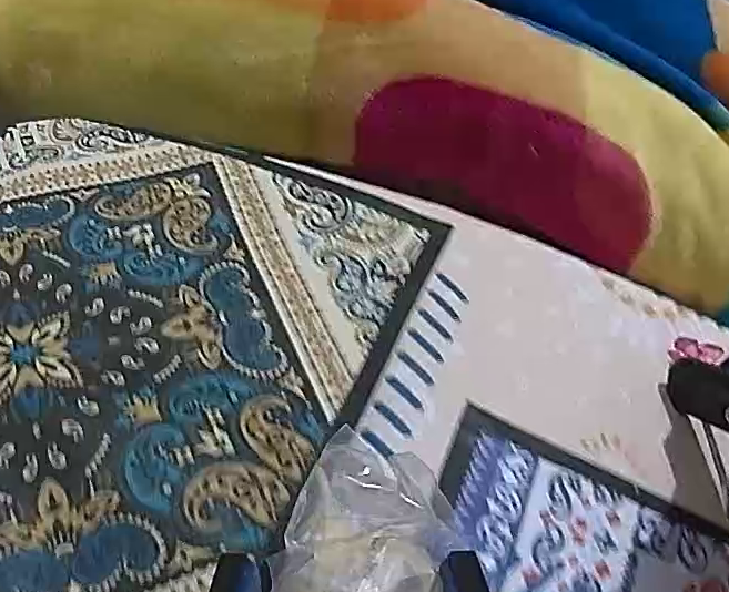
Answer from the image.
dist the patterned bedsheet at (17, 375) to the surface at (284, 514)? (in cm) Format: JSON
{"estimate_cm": 8.4}
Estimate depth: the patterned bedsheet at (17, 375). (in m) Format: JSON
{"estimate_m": 0.171}
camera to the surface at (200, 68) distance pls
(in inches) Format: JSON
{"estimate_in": 11.1}
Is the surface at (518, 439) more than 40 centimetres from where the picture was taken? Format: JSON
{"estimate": false}
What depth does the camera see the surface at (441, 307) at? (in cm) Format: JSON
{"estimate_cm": 22.1}
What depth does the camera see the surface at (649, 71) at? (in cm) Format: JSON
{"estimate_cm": 33.4}
